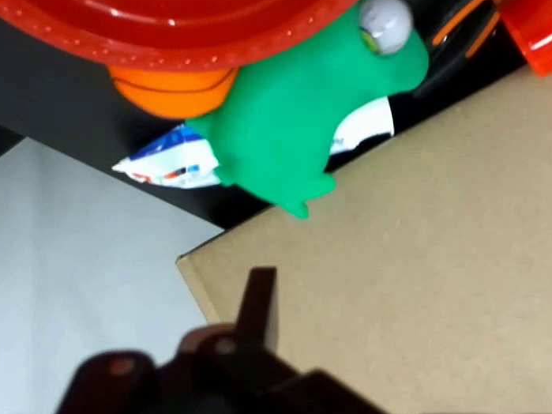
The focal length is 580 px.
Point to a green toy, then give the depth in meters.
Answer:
[288, 108], 0.295 meters

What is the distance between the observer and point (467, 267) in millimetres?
354

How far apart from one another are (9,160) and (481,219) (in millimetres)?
1342

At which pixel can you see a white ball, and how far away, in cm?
(386,24), 27.3 cm

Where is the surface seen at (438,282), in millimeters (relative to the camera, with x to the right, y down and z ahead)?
(104, 48, 360)

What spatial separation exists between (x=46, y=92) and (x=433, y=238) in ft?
0.798

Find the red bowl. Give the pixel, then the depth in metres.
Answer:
(174, 21), 0.253 metres

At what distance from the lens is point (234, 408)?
105mm

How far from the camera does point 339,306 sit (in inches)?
15.18

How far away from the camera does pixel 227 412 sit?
0.370 feet

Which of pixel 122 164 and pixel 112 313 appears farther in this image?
pixel 112 313

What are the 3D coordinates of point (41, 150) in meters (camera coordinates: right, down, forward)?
(-0.537, -0.129, 1.393)

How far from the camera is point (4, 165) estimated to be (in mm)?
1454

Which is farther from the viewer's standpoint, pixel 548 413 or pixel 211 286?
pixel 211 286

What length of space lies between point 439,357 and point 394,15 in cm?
20.9

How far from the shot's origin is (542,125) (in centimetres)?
34.4

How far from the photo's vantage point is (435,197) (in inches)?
14.45

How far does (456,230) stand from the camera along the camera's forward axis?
1.179 feet

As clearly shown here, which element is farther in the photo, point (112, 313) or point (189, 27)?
point (112, 313)

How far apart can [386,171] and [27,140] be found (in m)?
1.258
